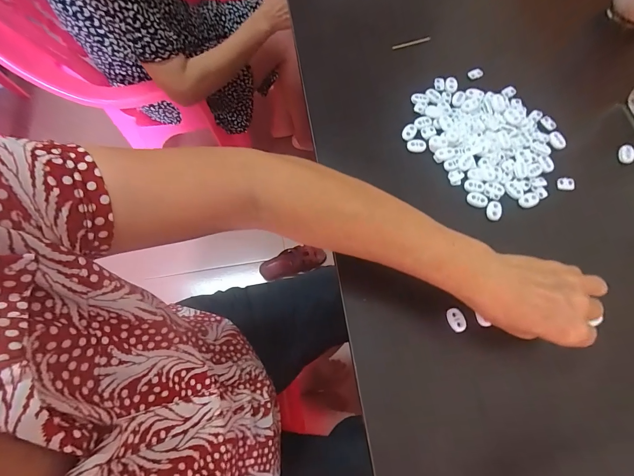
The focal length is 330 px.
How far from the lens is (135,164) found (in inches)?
9.13

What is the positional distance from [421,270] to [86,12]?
30.50 inches

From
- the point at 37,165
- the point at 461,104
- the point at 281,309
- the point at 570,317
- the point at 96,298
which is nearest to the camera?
the point at 37,165

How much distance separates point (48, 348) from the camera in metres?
0.186

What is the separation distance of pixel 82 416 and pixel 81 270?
84 millimetres

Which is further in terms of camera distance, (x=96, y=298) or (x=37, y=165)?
(x=96, y=298)

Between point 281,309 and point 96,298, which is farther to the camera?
point 281,309

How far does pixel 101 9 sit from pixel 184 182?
0.593m

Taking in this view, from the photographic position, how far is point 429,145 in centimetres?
39.6

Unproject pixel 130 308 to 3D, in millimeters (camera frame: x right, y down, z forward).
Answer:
(-130, 49, 228)

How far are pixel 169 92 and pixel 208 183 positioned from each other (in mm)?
590

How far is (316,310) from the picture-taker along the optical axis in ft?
1.820

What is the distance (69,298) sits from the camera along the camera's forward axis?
0.201m

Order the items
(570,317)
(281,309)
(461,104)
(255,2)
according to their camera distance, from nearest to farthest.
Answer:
1. (570,317)
2. (461,104)
3. (281,309)
4. (255,2)

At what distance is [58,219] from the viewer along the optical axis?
0.615 ft

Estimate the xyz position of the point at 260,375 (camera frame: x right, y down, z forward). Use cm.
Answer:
(-7.0, 16.8, 39.9)

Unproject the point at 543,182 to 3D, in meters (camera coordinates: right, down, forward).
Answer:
(0.265, -0.065, 0.381)

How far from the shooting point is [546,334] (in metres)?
0.254

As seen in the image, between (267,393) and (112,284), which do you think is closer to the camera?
(112,284)

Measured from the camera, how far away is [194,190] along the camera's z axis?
0.250 metres

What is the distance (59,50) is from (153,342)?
983mm

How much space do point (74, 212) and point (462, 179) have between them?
37.5 centimetres

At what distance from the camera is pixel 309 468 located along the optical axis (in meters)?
0.462
